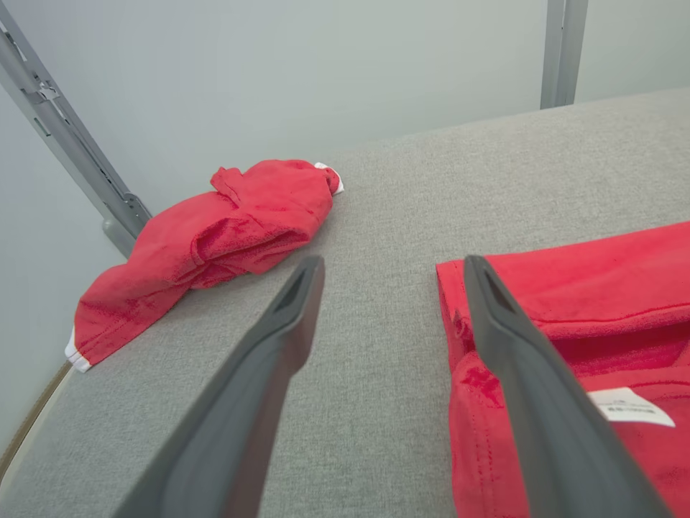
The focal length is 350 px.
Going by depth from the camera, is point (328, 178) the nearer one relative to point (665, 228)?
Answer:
No
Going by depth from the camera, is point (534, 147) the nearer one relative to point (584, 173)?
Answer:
No
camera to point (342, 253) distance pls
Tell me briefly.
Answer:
297 mm from the camera.
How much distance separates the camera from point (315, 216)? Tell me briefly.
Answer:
About 295 mm from the camera.
